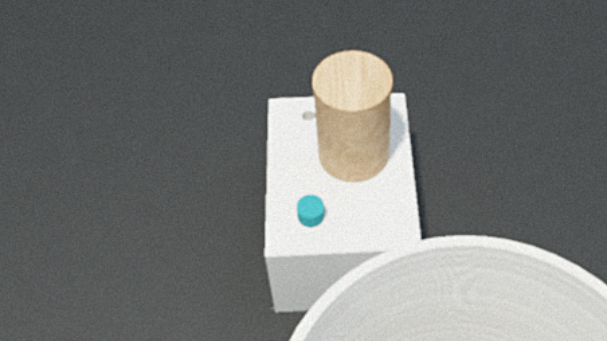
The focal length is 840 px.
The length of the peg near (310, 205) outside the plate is 0.6 centimetres.
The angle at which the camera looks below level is 54 deg.
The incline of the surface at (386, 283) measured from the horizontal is 87 deg.
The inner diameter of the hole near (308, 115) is 0.5 centimetres.
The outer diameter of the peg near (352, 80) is 2.6 centimetres.
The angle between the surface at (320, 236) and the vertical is 90 deg.
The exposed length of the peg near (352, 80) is 4.0 centimetres.
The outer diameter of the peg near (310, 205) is 1.0 centimetres.
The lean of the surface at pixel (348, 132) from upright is 0 deg.
